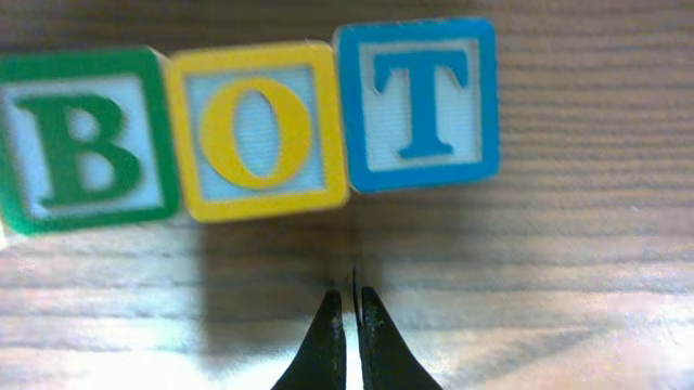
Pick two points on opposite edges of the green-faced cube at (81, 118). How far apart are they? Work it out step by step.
Physical span ≈ 3.0 cm
Endpoints: (75, 52), (92, 226)
Span in pixels = √((92 - 75)² + (226 - 52)²) = 175 px
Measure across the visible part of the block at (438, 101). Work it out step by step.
Physical span ≈ 2.9 cm
Endpoints: (343, 110), (496, 96)
Span in pixels = √((496 - 343)² + (110 - 96)²) = 154 px
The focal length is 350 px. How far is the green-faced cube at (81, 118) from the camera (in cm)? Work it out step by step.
Distance = focal length × physical span / span in pixels = 350 × 3.0 / 175 = 6.0 cm
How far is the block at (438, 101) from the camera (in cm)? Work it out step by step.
Distance = focal length × physical span / span in pixels = 350 × 2.9 / 154 = 6.6 cm
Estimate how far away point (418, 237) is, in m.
0.10
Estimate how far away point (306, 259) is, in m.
0.10
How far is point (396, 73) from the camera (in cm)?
6.4
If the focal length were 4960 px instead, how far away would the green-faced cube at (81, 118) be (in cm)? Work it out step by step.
Distance = focal length × physical span / span in pixels = 4960 × 3.0 / 175 = 85.0 cm
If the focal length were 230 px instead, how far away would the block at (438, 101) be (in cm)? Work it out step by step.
Distance = focal length × physical span / span in pixels = 230 × 2.9 / 154 = 4.3 cm
